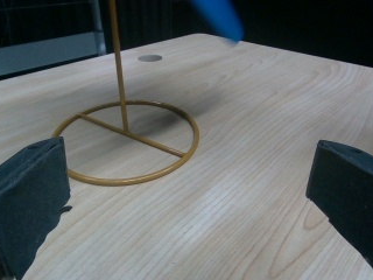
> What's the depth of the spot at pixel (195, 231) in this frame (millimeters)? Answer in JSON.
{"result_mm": 180}
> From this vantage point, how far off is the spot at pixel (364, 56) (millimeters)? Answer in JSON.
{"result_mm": 1046}
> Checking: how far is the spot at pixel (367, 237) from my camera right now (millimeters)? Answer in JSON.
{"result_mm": 74}
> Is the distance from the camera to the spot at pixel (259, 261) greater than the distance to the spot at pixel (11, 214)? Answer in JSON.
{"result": true}
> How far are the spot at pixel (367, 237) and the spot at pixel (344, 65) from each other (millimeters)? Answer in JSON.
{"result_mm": 511}
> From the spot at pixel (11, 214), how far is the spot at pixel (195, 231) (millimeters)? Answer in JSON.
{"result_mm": 140}
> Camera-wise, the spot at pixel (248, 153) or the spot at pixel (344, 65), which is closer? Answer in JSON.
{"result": "spot at pixel (248, 153)"}
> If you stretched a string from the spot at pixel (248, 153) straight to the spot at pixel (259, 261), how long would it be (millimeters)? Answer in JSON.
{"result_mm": 115}
